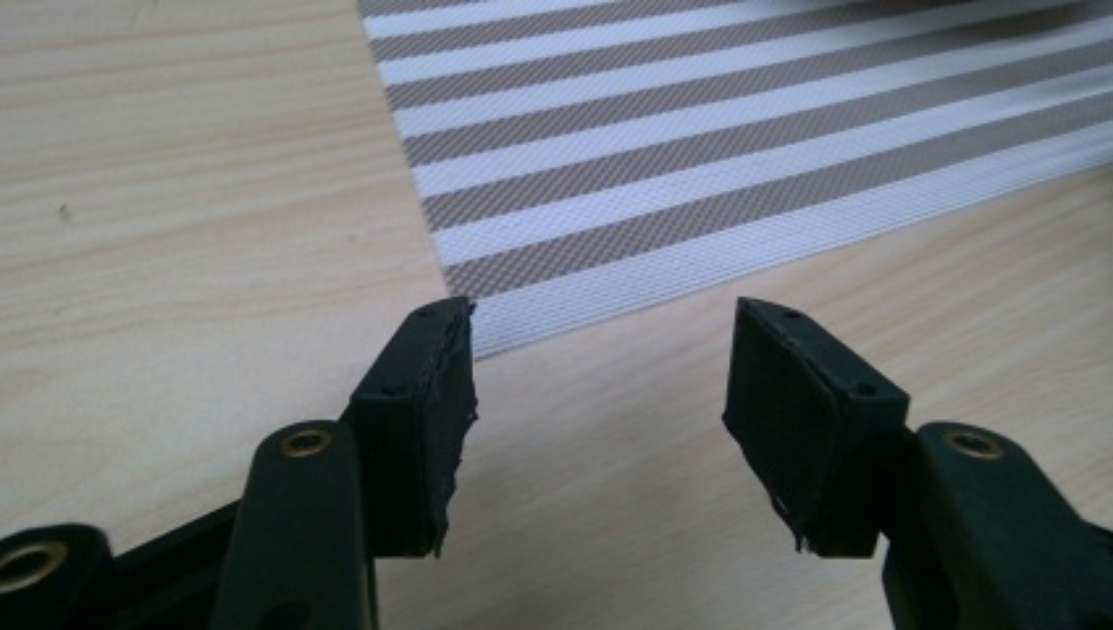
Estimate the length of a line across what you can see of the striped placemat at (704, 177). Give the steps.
True size ≈ 19.2 cm
Opposite edges: (416, 177), (1053, 177)
Size in pixels = 1053 − 416 = 637 px
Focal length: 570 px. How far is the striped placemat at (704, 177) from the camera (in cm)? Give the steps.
Depth = focal length × true size / size in pixels = 570 × 19.2 / 637 = 17.2 cm
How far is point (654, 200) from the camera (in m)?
0.155
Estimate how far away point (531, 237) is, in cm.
14.6
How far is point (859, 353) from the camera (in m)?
0.138
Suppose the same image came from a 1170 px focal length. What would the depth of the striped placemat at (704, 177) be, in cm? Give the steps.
Depth = focal length × true size / size in pixels = 1170 × 19.2 / 637 = 35.3 cm
